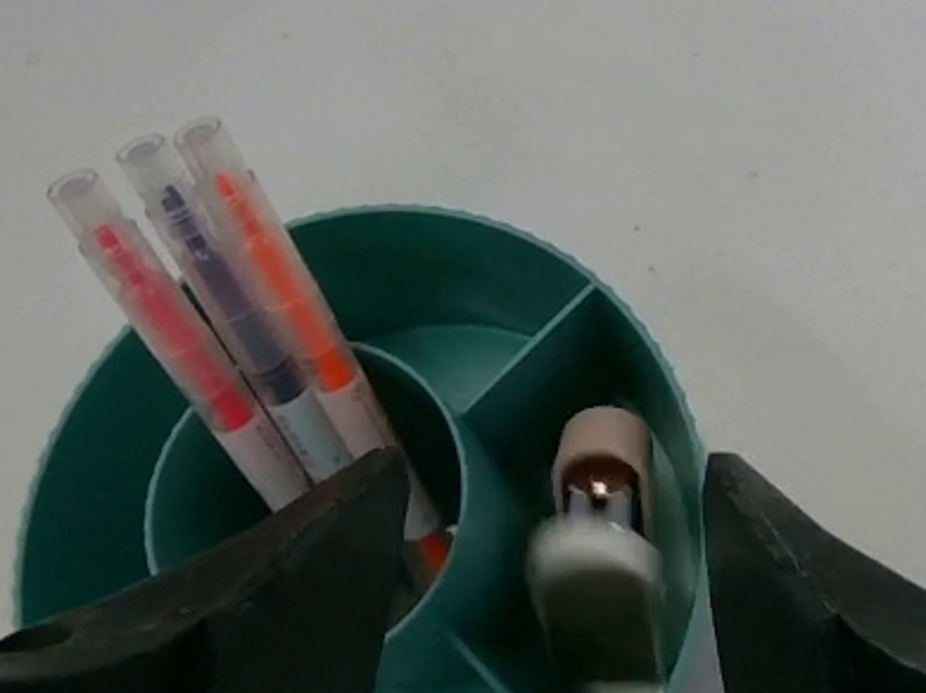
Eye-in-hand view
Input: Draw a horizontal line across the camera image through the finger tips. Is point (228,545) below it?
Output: Yes
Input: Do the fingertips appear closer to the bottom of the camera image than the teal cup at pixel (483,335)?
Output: Yes
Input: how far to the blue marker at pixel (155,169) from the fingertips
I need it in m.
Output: Approx. 0.079 m
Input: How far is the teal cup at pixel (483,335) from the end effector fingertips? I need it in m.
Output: Approx. 0.110 m
